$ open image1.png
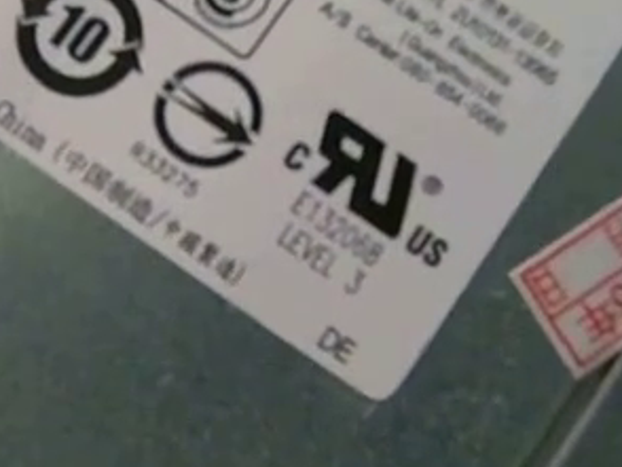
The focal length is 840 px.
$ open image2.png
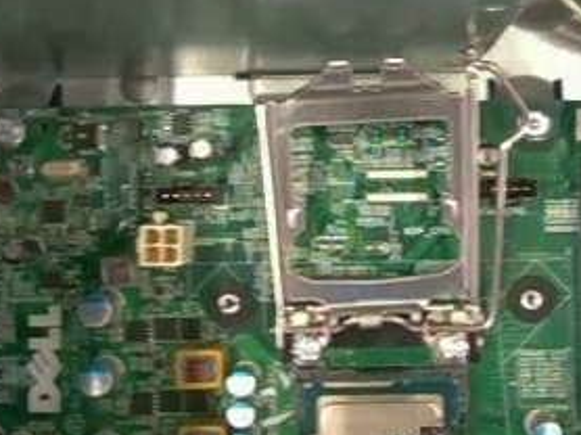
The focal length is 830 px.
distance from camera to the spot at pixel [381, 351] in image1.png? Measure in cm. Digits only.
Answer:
4.6
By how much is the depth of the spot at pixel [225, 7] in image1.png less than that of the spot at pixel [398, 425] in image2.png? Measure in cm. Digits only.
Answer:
15.6
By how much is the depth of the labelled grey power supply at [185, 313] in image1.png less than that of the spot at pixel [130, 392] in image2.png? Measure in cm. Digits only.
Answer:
16.9
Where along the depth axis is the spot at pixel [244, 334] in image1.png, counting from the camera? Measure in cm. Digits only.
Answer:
4.5
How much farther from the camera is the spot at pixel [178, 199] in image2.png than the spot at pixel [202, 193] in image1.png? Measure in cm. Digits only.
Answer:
16.3
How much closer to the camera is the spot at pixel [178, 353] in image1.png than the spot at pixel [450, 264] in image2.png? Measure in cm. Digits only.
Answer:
15.7
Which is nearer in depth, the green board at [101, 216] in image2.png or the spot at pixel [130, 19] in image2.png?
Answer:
spot at pixel [130, 19] in image2.png
